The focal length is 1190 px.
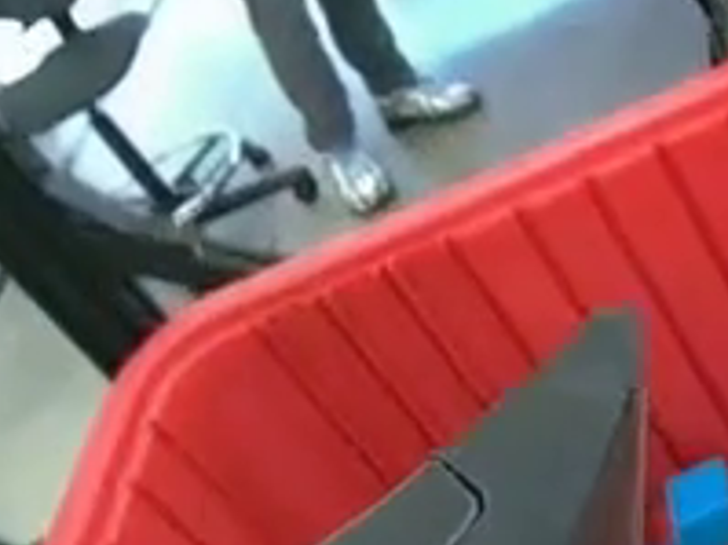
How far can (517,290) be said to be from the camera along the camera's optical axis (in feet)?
1.639

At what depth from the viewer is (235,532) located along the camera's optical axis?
514mm

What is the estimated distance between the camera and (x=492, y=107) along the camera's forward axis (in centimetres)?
295.4

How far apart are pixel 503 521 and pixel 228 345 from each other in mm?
461

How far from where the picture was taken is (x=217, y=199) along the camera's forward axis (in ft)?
10.300

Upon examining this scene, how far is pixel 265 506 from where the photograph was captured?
1.739 feet

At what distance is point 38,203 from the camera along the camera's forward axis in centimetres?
61.7

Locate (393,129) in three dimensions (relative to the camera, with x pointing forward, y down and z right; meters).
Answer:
(3.142, -0.370, 0.083)

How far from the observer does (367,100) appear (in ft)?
10.305

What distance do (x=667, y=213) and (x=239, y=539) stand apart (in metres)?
0.215

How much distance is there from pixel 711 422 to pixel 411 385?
5.36 inches

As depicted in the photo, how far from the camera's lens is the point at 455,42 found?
11.046ft

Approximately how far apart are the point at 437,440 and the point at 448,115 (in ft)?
8.284

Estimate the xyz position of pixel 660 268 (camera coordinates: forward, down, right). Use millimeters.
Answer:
(488, -1, 123)

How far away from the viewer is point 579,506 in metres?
0.069

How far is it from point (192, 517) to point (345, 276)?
4.26 inches

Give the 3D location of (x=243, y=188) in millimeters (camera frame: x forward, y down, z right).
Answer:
(3118, -214, -280)
